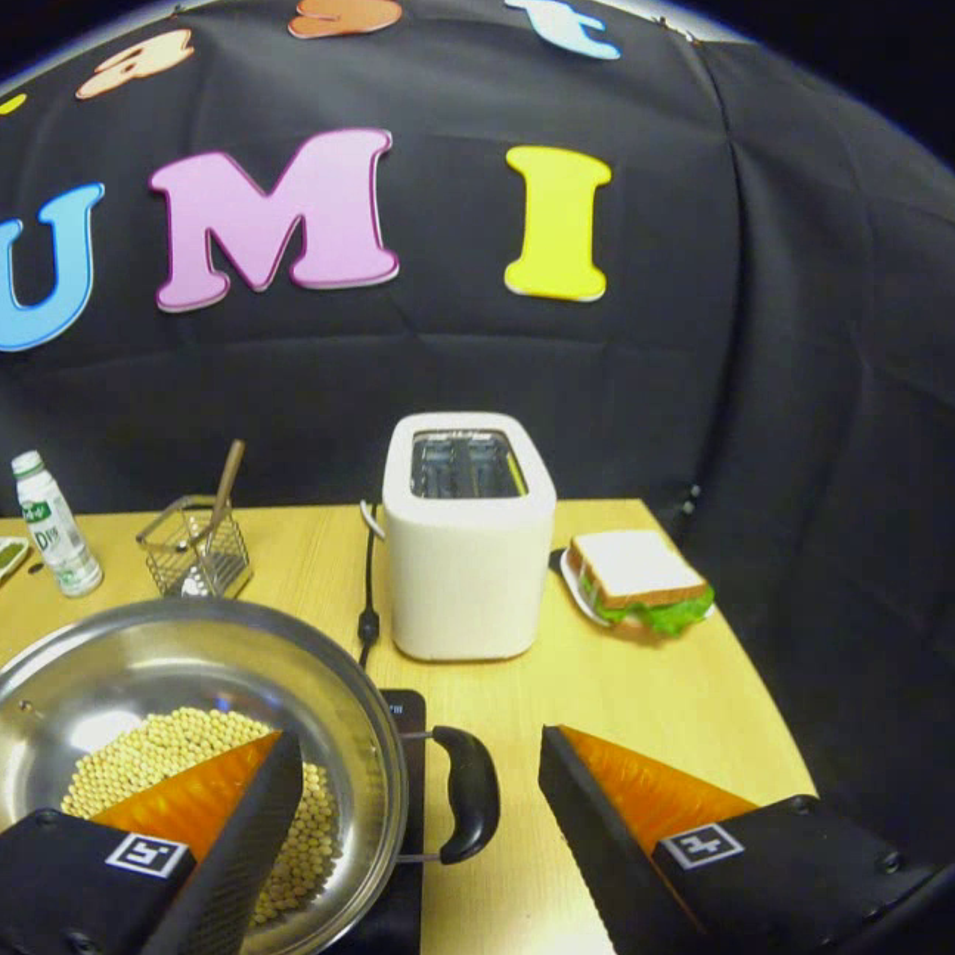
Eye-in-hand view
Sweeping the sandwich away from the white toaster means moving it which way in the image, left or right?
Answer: right
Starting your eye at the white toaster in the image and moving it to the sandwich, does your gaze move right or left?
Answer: right
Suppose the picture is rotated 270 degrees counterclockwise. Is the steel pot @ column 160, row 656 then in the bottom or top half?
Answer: top
